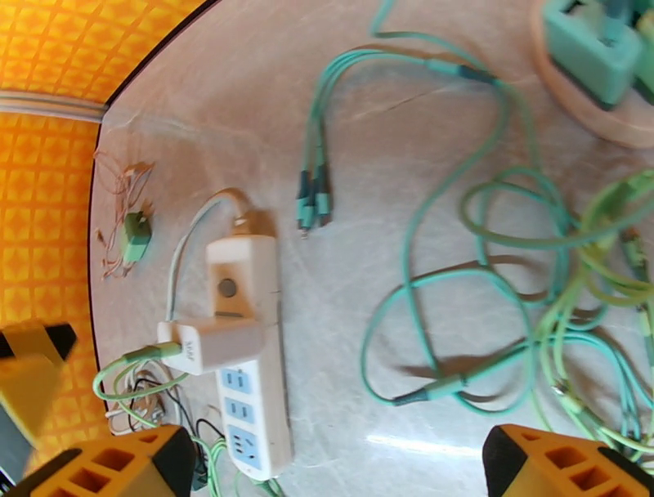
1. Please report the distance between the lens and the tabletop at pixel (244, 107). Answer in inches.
10.4 in
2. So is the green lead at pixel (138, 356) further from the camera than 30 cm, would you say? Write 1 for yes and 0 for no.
0
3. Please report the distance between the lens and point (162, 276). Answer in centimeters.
34.0 cm
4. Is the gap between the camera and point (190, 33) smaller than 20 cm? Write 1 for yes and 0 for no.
0
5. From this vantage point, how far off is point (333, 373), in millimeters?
220 mm
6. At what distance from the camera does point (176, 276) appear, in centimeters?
32.4 cm
